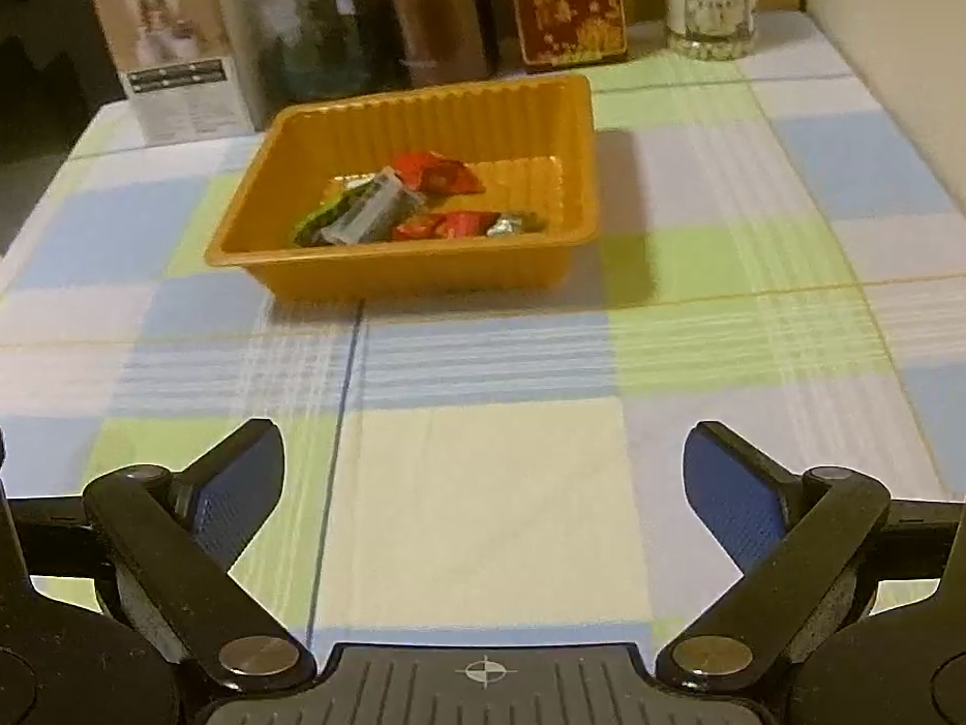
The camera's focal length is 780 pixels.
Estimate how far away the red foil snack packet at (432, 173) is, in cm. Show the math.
Actual span: about 6.4 cm
Opposite edges: (395, 173), (474, 173)
Span in the image = 474 - 395 = 79 px
Depth = focal length * actual span / span in the image = 780 * 6.4 / 79 = 63.2 cm
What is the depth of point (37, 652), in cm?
5.1
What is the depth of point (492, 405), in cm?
46.6
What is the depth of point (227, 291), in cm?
58.6
